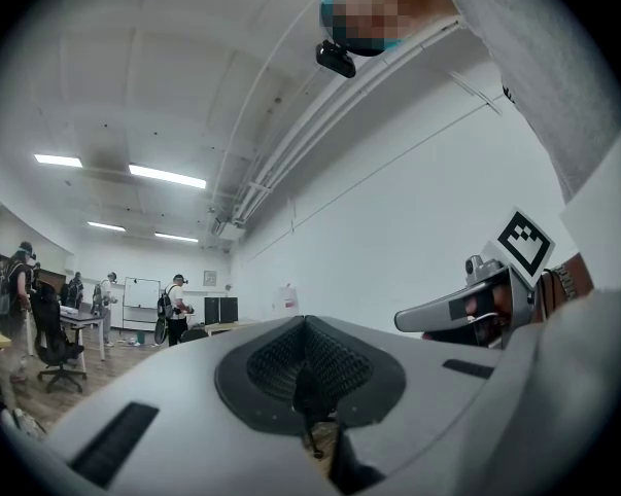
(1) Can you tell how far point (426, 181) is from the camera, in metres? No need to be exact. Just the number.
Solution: 0.93
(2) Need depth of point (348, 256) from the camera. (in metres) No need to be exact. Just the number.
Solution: 1.44
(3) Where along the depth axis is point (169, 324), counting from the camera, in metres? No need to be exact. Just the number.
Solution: 2.01
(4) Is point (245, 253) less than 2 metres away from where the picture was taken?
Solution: Nope.
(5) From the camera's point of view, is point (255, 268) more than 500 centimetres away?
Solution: Nope.
